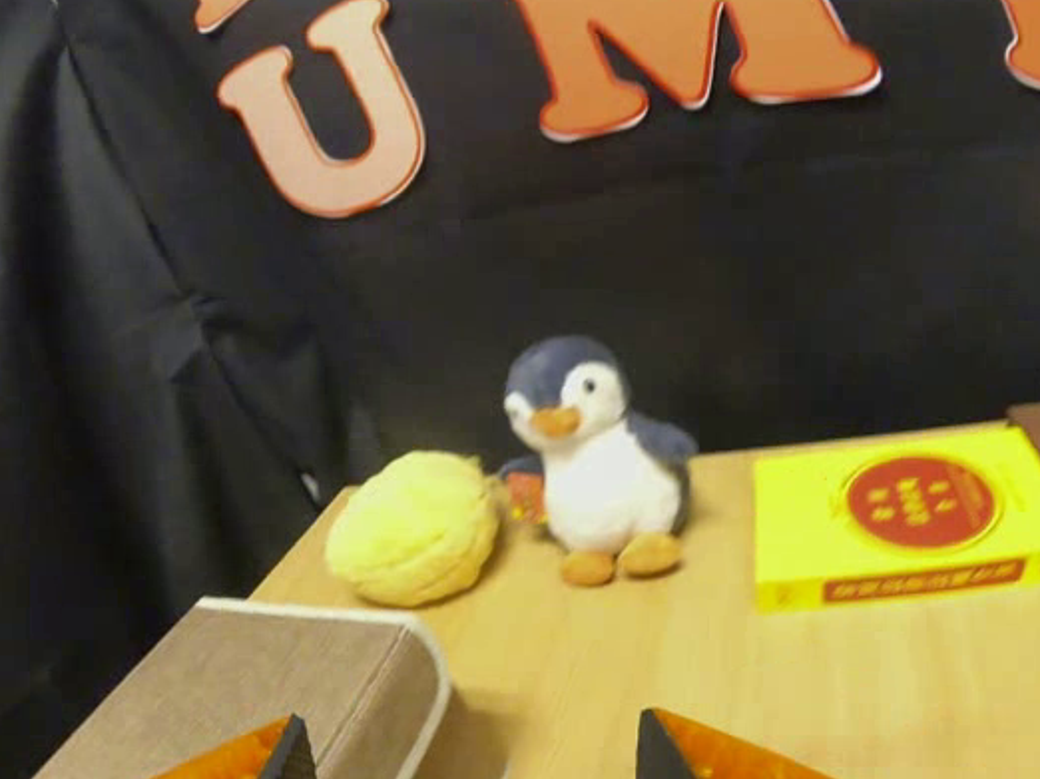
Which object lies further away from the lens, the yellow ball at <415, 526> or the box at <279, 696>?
The yellow ball.
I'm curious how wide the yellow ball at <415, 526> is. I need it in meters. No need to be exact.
0.17 meters.
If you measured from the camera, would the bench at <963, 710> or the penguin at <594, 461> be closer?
The bench.
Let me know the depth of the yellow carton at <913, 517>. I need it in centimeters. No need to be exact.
42 centimeters.
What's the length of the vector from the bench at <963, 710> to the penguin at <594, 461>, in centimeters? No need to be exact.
36 centimeters.
